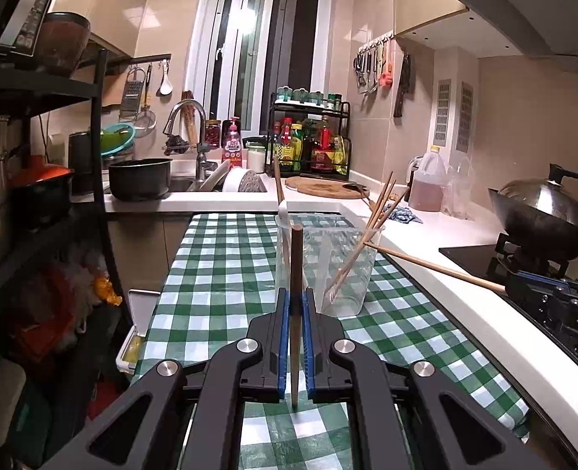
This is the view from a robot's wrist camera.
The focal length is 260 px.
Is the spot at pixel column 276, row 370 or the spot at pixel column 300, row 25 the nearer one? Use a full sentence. From the camera's viewpoint, the closer of the spot at pixel column 276, row 370 and the spot at pixel column 300, row 25 is the spot at pixel column 276, row 370.
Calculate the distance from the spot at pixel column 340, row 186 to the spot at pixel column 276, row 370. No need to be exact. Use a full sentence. The real-world distance between the spot at pixel column 340, row 186 and the spot at pixel column 276, row 370 is approximately 999 millimetres.
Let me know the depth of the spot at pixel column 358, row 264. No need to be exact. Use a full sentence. The camera sees the spot at pixel column 358, row 264 at a depth of 364 millimetres.
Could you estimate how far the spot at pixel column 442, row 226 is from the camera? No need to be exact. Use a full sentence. The estimated depth of the spot at pixel column 442, row 226 from the camera is 711 millimetres.
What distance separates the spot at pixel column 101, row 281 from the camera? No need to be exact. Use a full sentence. The range from the camera to the spot at pixel column 101, row 281 is 730 millimetres.
